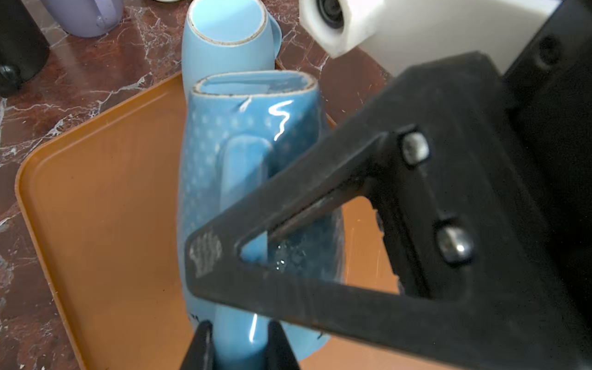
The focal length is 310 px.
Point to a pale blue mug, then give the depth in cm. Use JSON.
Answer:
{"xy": [225, 25], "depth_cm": 20.9}

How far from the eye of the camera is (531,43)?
7.6 cm

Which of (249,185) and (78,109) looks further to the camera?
(78,109)

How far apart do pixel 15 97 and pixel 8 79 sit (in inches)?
0.94

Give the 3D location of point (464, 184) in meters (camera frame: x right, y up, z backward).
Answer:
(0.034, 0.000, -0.073)

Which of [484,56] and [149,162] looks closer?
[484,56]

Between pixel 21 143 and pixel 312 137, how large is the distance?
0.306 m

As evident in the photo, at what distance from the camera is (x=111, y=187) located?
9.92 inches

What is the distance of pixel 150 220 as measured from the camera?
0.250 meters

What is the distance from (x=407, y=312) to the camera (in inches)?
2.74

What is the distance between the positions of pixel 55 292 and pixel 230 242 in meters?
0.212

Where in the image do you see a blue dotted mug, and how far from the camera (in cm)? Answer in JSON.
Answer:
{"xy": [252, 183], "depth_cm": 8.5}

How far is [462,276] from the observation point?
7.0cm

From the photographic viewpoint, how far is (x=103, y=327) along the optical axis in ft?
0.707

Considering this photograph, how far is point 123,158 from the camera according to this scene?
0.867ft

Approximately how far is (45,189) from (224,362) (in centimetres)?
26.1

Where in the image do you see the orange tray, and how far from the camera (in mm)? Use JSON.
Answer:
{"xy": [97, 222], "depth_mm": 240}

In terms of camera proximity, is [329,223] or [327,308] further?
[329,223]

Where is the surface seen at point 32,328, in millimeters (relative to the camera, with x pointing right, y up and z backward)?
(-196, -101, -208)

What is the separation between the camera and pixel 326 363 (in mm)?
239
